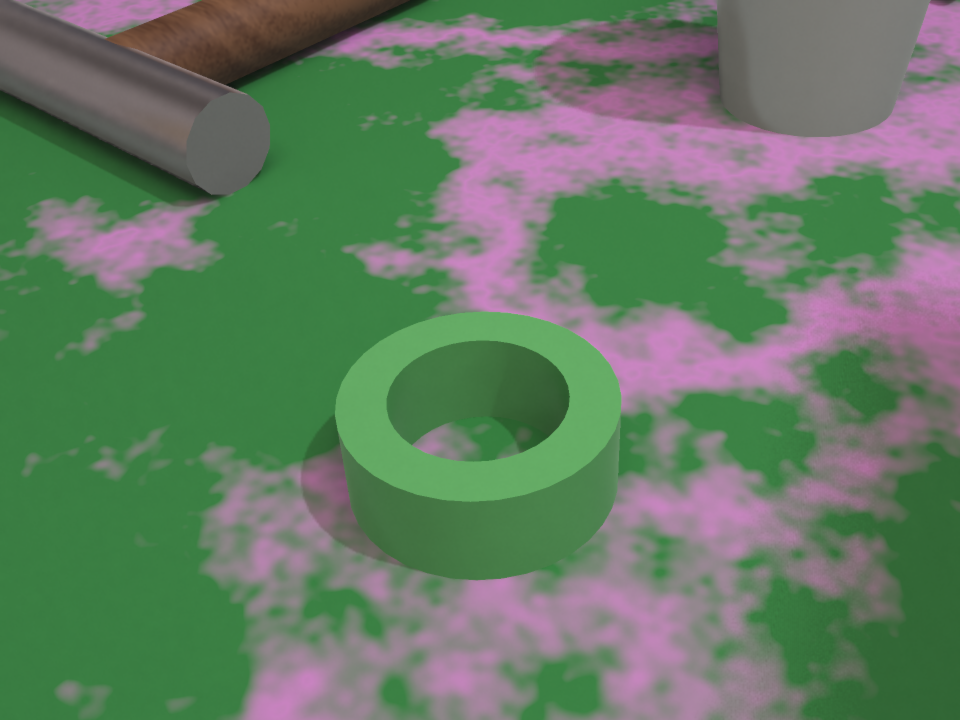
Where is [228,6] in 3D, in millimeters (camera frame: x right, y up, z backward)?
(-74, 104, -326)

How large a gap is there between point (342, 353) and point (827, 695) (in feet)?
0.389

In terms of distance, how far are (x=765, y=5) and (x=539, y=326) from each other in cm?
12.5

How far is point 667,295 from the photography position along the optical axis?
0.246m

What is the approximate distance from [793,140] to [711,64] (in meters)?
0.051

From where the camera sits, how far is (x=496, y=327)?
0.209m

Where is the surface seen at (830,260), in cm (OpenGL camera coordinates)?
(8.0, 2.3, -25.3)

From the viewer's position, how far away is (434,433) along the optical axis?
0.215 meters

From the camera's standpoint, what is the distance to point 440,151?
302 mm

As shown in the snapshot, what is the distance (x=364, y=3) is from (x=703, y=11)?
11.2 cm

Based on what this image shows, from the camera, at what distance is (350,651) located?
0.176m

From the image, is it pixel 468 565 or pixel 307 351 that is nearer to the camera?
pixel 468 565

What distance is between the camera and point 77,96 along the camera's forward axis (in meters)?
0.298

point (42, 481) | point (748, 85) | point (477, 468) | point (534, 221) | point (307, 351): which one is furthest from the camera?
point (748, 85)

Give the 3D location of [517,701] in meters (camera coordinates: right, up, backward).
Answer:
(0.006, -0.052, -0.168)

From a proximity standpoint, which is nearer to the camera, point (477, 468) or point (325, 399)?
point (477, 468)

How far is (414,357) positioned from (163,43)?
0.159m

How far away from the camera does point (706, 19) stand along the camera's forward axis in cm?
36.3

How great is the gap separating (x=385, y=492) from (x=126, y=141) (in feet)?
0.513

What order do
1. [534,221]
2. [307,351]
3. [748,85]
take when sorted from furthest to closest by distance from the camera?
[748,85]
[534,221]
[307,351]

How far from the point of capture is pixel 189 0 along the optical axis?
0.397m

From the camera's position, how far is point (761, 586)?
0.598ft
